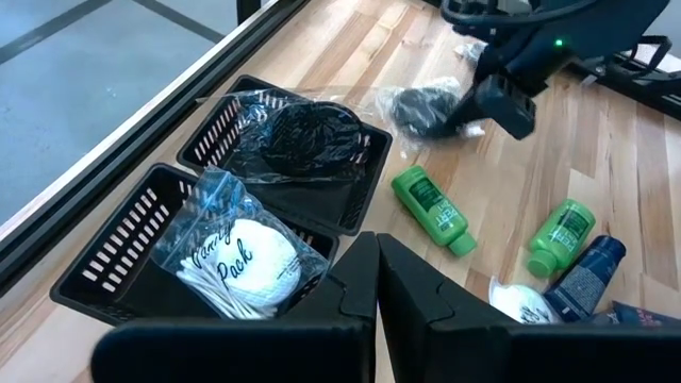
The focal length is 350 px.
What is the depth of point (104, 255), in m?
0.237
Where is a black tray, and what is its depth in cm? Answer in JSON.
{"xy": [330, 203], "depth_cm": 33.1}
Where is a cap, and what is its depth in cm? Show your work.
Pixel: (543, 264)
Endpoints: (536, 276), (548, 251)
Size in the image = √((548 - 536)² + (276 - 251)²) = 28 px
Actual size ≈ 2.7 cm
Depth = focal length · actual size / size in the image = 350 · 2.7 / 28 = 33.8 cm
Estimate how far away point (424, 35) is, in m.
0.504
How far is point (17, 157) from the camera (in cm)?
119.2
